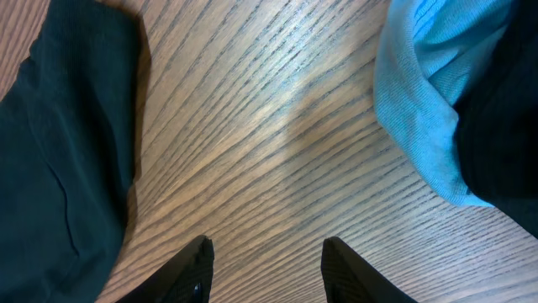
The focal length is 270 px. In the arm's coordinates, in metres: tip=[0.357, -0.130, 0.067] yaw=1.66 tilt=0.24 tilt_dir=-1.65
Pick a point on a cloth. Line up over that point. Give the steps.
Cloth: at (65, 104)
Spot straight below the gripper: (297, 163)
Error right in the image ≈ -0.160 m
Error up in the image ≈ 0.026 m
Image right, in the arm's axes = (cos(yaw), sin(yaw)) = (cos(1.66), sin(1.66)) = (-0.089, 0.996)
Image up, in the arm's axes = (-sin(yaw), cos(yaw)) = (-0.996, -0.089)
Move = error right × image right + error up × image up = -0.160 × (-0.089, 0.996) + 0.026 × (-0.996, -0.089) = (-0.012, -0.162) m
New position = tip + move = (0.357, -0.130) + (-0.012, -0.162) = (0.345, -0.292) m
Length of the move = √((-0.012)² + (-0.162)²) = 0.162 m
Already lined up (within 0.02 m)? 0.162 ≥ 0.02, so no
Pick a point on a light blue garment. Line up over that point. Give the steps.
Light blue garment: at (441, 34)
Spot straight below the gripper: (297, 163)
Error right in the image ≈ 0.057 m
Error up in the image ≈ 0.071 m
Image right, in the arm's axes = (cos(yaw), sin(yaw)) = (cos(1.66), sin(1.66)) = (-0.089, 0.996)
Image up, in the arm's axes = (-sin(yaw), cos(yaw)) = (-0.996, -0.089)
Move = error right × image right + error up × image up = 0.057 × (-0.089, 0.996) + 0.071 × (-0.996, -0.089) = (-0.076, 0.050) m
New position = tip + move = (0.357, -0.130) + (-0.076, 0.050) = (0.281, -0.080) m
Length of the move = √((-0.076)² + 0.050²) = 0.091 m
Already lined up (within 0.02 m)? 0.091 ≥ 0.02, so no
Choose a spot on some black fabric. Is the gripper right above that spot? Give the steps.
Black fabric: at (498, 106)
Spot straight below the gripper: (297, 163)
Error right in the image ≈ 0.080 m
Error up in the image ≈ 0.045 m
Image right, in the arm's axes = (cos(yaw), sin(yaw)) = (cos(1.66), sin(1.66)) = (-0.089, 0.996)
Image up, in the arm's axes = (-sin(yaw), cos(yaw)) = (-0.996, -0.089)
Move = error right × image right + error up × image up = 0.080 × (-0.089, 0.996) + 0.045 × (-0.996, -0.089) = (-0.052, 0.076) m
New position = tip + move = (0.357, -0.130) + (-0.052, 0.076) = (0.305, -0.054) m
Length of the move = √((-0.052)² + 0.076²) = 0.092 m
Lined up (within 0.02 m)? 0.092 ≥ 0.02, so no
